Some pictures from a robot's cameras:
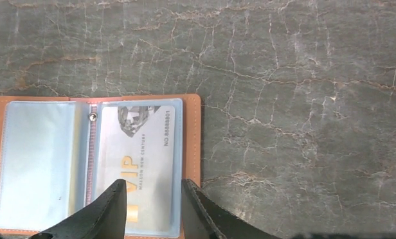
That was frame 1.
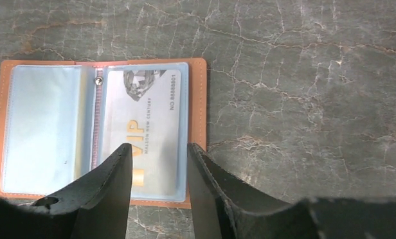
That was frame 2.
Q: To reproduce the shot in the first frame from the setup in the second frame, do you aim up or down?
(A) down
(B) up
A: B
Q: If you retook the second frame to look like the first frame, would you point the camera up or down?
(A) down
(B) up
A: B
